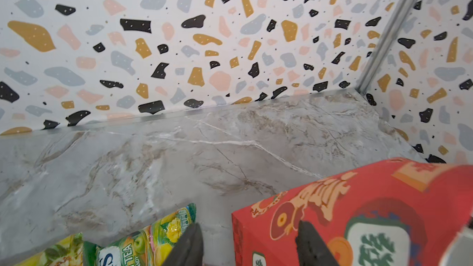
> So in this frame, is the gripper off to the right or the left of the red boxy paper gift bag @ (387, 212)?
left
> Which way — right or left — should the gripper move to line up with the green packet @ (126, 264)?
left
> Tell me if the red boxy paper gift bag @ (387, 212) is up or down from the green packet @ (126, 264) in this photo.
up
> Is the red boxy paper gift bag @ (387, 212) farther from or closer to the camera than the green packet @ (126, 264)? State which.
closer
